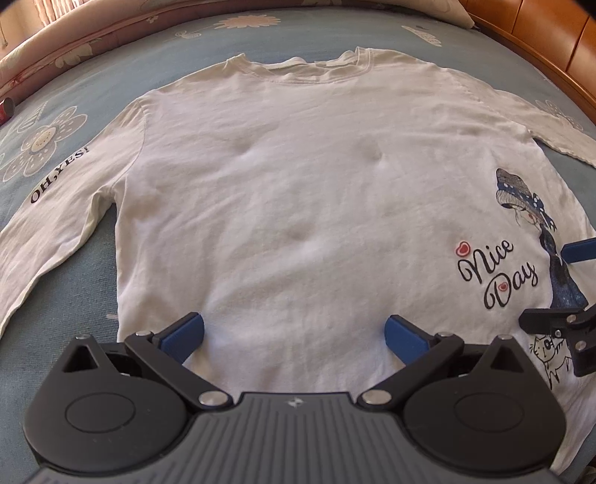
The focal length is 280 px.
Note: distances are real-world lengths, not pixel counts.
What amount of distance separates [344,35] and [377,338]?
19.71 inches

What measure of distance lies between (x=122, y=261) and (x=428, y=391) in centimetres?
17.8

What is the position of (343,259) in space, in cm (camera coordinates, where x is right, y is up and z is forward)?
(2.9, -0.5, 16.6)

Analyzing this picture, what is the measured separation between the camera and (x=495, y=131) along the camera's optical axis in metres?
0.244

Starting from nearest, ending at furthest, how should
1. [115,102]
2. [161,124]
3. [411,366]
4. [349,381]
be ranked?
[411,366]
[349,381]
[161,124]
[115,102]

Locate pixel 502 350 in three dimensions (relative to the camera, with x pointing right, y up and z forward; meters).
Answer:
(0.074, -0.035, 0.074)

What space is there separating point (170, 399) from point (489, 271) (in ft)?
0.644

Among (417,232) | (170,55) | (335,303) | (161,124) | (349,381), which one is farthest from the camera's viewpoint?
(170,55)

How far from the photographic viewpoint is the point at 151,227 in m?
0.169

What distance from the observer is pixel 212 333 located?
5.56 inches

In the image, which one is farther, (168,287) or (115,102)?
(115,102)

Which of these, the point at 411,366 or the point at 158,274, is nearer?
the point at 411,366

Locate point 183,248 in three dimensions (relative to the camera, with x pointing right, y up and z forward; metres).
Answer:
(-0.070, 0.002, 0.165)

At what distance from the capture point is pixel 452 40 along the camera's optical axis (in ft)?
1.483

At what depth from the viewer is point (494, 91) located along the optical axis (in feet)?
1.013

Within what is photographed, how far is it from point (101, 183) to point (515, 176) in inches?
15.38

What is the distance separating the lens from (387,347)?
139mm

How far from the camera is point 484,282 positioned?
0.510 feet

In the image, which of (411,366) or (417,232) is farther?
(417,232)

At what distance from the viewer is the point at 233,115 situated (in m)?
0.241

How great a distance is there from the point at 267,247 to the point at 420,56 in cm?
43.5

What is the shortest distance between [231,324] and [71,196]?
0.195 metres

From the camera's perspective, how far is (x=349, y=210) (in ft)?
0.607
